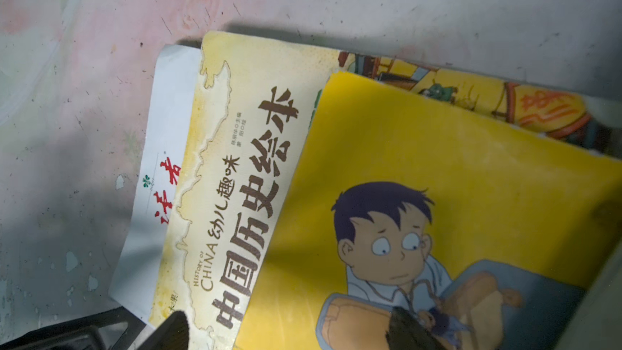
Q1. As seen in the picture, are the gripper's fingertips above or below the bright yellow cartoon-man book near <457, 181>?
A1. The gripper's fingertips appear below the bright yellow cartoon-man book near <457, 181> in the picture.

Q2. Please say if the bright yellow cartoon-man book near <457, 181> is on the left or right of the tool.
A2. It's right for the bright yellow cartoon-man book near <457, 181>.

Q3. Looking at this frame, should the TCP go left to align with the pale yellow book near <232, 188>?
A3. Yes.

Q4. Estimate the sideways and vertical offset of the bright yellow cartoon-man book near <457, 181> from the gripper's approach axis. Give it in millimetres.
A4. To line the gripper up with the bright yellow cartoon-man book near <457, 181> in its own frame, it should move 66 millimetres to the right and 47 millimetres up.

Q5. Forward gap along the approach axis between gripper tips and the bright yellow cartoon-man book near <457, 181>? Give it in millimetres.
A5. About 19 millimetres along the axis.

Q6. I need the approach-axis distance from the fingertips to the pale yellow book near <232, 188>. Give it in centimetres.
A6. Roughly 5.8 centimetres ahead of the tips.

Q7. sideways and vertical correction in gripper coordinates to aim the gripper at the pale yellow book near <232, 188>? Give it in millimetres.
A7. Aligning the claw with the pale yellow book near <232, 188> in the gripper's own frame takes 27 millimetres to the left and 24 millimetres up.

